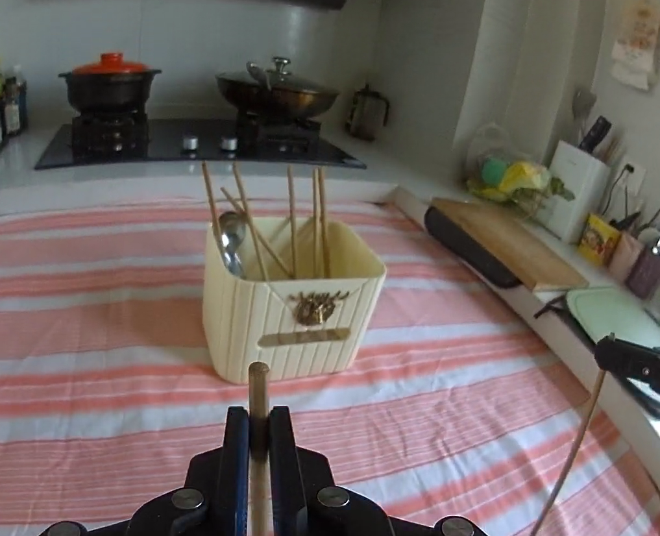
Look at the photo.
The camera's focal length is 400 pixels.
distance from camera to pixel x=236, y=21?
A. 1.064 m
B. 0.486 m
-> A
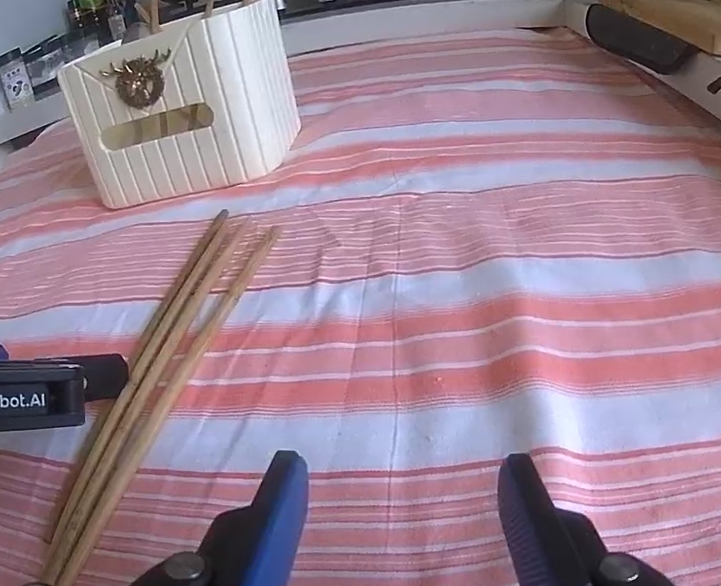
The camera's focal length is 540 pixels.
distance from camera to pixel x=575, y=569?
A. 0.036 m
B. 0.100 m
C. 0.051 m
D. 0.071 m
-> D
